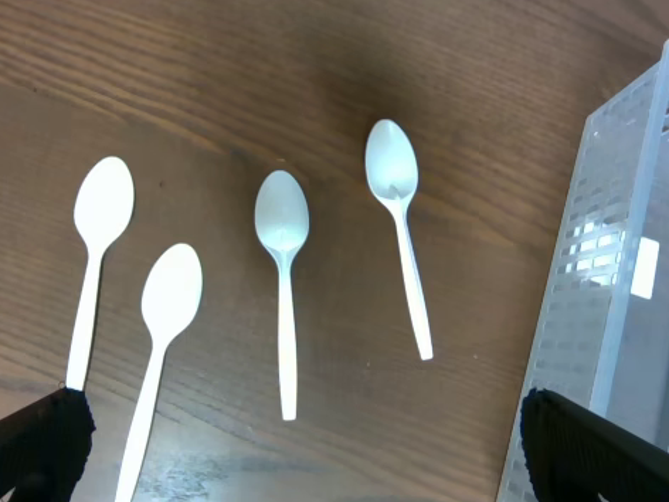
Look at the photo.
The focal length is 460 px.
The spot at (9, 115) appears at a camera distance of 30.0cm.
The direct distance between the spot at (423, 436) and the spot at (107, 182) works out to 27.5cm.
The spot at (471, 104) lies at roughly 36.0cm from the camera.
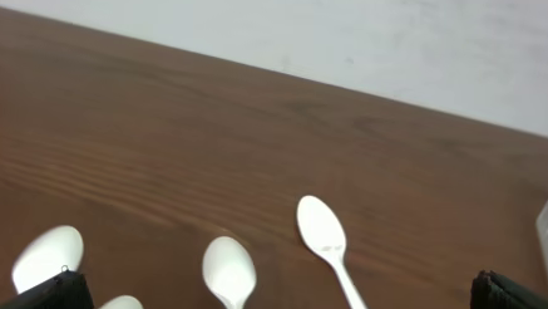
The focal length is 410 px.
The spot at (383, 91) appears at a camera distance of 60.4cm.
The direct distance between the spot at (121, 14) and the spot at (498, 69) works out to 55.1cm.
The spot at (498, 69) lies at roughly 56.2cm from the camera.
